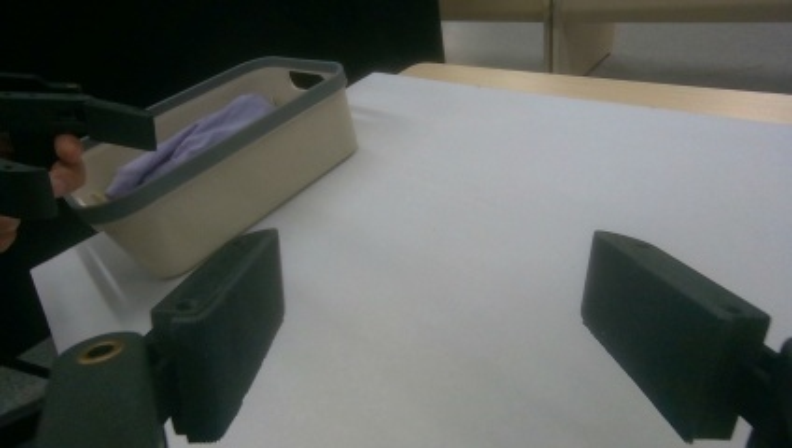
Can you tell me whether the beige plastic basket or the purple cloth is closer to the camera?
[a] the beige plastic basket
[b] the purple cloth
[a] the beige plastic basket
